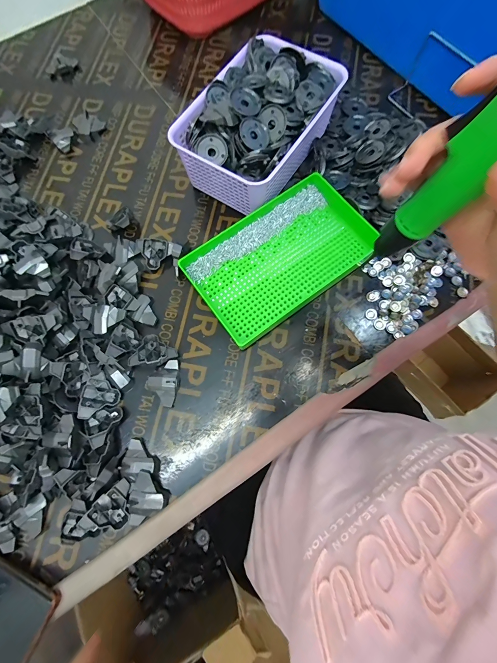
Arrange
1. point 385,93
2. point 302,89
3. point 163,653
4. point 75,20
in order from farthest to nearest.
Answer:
point 163,653
point 75,20
point 385,93
point 302,89

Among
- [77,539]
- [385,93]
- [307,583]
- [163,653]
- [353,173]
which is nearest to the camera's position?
[307,583]

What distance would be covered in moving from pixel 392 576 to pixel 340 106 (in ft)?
2.073

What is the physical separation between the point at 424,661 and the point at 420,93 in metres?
0.710

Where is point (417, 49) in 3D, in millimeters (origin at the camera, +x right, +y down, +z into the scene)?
(270, -451, 462)

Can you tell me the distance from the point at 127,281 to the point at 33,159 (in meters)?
0.297

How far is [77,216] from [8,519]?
41.7cm

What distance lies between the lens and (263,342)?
0.396 metres

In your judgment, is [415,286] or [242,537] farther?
[242,537]

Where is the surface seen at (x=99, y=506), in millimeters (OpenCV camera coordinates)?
(-173, 202, 335)

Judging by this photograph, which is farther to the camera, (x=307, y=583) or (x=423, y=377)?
(x=423, y=377)

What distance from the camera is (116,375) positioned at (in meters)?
0.378

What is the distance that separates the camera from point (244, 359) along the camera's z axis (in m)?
0.391

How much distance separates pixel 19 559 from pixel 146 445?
182 mm

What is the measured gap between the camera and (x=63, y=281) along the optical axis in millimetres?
410

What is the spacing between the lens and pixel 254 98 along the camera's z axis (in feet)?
1.280

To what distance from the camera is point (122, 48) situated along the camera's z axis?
55.7cm

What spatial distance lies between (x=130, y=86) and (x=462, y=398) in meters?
1.328

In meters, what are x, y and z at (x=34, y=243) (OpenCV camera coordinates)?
(-0.297, -0.123, 0.402)

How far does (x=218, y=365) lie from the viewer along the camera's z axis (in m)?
0.392

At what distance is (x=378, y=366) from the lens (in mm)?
369

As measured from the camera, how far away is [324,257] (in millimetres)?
416

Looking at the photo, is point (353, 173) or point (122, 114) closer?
point (353, 173)
